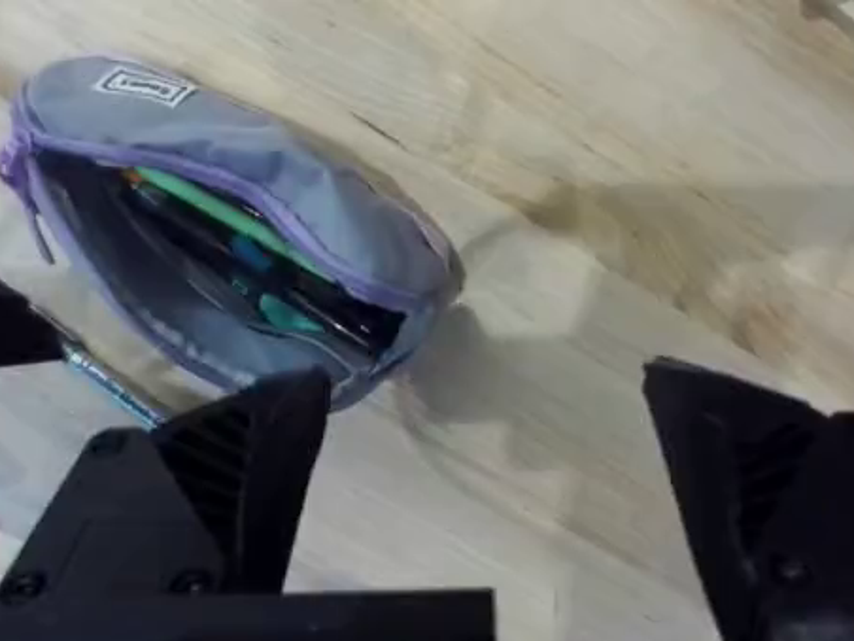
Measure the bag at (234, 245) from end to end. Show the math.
Real size ≈ 20.3 cm
Edge pixels: (13, 101), (405, 357)
Size in the image = √((405 - 13)² + (357 - 101)²) = 468 px
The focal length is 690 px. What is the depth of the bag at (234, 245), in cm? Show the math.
Depth = focal length × real size / size in the image = 690 × 20.3 / 468 = 29.9 cm
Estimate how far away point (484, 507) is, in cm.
39.3
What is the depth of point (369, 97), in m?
0.365
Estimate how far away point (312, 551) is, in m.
0.404
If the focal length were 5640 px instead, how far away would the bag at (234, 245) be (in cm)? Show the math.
Depth = focal length × real size / size in the image = 5640 × 20.3 / 468 = 244.6 cm
